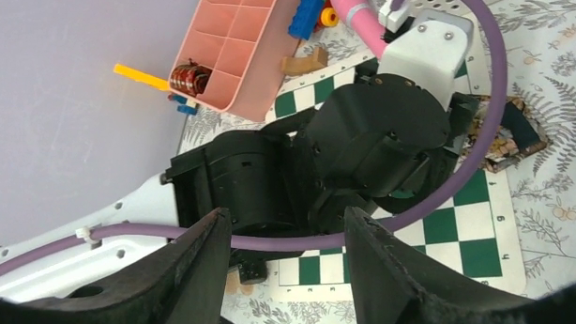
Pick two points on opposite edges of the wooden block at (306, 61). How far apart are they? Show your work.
Physical size: about 7.9 cm
Opposite edges: (281, 70), (327, 55)
Apparent size = sqrt((327 - 281)^2 + (70 - 55)^2) = 48 px
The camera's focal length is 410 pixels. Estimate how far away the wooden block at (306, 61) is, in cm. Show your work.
Depth = focal length * physical size / apparent size = 410 * 7.9 / 48 = 67.5 cm
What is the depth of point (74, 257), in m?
0.260
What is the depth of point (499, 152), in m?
0.399
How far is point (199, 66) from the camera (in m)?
0.730
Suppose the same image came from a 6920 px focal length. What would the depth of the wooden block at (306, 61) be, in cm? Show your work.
Depth = focal length * physical size / apparent size = 6920 * 7.9 / 48 = 1138.9 cm
